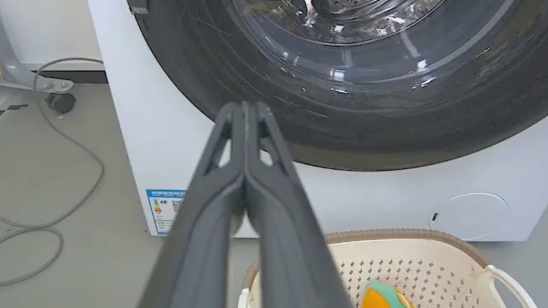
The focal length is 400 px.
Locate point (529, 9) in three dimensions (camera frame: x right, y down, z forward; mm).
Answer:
(255, -143, 387)

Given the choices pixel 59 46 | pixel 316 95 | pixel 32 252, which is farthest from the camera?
pixel 59 46

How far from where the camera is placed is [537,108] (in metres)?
0.430

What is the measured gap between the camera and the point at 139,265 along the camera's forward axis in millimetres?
690

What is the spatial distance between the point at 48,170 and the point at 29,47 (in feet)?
1.383

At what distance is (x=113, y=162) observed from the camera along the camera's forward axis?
2.885ft

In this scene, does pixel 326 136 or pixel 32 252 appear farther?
pixel 32 252

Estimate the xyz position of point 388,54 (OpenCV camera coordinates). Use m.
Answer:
(0.141, -0.123, 0.488)

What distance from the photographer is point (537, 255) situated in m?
0.693

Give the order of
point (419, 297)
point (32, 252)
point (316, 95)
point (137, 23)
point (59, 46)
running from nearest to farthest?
1. point (137, 23)
2. point (316, 95)
3. point (419, 297)
4. point (32, 252)
5. point (59, 46)

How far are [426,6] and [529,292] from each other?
471 mm

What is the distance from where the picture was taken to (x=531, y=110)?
0.433 metres

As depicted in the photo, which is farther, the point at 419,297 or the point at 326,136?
the point at 419,297

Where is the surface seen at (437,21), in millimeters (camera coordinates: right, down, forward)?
(194, -157, 465)

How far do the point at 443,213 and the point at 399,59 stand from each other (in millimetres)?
270

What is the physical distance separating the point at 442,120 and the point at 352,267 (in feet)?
0.761

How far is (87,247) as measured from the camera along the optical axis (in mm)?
718

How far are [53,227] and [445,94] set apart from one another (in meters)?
0.705

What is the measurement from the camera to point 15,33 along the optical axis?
101.8 cm

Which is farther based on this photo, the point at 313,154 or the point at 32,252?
the point at 32,252

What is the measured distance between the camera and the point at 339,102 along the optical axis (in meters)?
0.474

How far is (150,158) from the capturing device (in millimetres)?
569

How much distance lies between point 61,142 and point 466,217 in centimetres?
86.0
